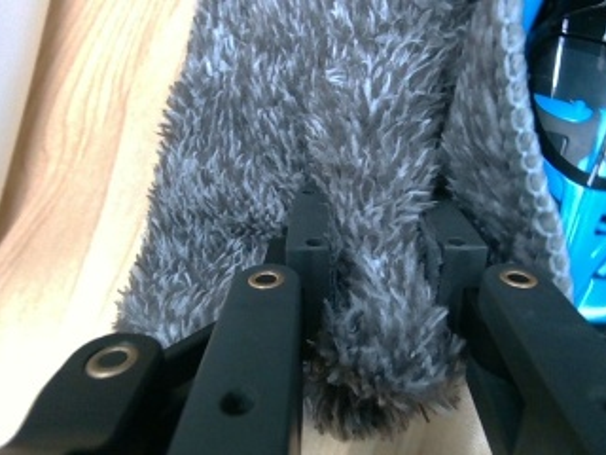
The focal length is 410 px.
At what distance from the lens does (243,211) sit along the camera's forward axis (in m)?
0.115

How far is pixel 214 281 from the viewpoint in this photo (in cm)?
10.9

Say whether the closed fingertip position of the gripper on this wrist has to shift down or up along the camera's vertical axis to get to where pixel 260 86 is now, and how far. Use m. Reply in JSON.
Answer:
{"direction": "up", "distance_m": 0.037}

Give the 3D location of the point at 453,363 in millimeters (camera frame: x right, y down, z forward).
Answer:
(32, 29, 85)

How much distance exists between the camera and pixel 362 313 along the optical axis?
3.42 inches

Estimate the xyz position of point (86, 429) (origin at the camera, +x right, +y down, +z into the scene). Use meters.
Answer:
(-0.026, 0.024, 0.052)

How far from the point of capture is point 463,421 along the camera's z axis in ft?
0.281

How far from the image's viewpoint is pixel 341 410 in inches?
3.55

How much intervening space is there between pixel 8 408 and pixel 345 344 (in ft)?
0.313

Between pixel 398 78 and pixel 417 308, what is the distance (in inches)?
2.24

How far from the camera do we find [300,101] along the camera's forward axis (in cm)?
11.6

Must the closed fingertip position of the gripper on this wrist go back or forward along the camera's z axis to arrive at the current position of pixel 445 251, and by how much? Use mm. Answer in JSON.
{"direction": "back", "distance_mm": 25}

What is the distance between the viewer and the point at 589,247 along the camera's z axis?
7.8cm

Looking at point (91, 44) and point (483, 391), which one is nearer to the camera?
point (483, 391)

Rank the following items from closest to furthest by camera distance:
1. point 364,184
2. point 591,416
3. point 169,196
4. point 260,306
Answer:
1. point 591,416
2. point 260,306
3. point 364,184
4. point 169,196

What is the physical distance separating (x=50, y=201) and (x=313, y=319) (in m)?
0.100

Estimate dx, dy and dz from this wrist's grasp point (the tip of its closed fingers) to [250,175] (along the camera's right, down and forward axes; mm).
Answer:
(-29, -10, 10)

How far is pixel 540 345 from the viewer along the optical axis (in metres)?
0.057

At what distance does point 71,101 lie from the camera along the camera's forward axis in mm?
149

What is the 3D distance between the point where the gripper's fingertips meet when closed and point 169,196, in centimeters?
5.3

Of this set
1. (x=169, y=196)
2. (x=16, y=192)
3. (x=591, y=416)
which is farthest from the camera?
(x=16, y=192)

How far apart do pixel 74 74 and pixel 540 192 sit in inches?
6.14

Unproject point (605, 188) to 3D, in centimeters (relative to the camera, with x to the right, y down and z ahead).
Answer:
(6.9, -0.9, 8.8)

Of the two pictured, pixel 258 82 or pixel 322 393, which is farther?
pixel 258 82

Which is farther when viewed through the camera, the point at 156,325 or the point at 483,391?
the point at 156,325

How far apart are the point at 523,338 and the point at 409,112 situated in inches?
2.42

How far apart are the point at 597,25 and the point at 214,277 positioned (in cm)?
11.3
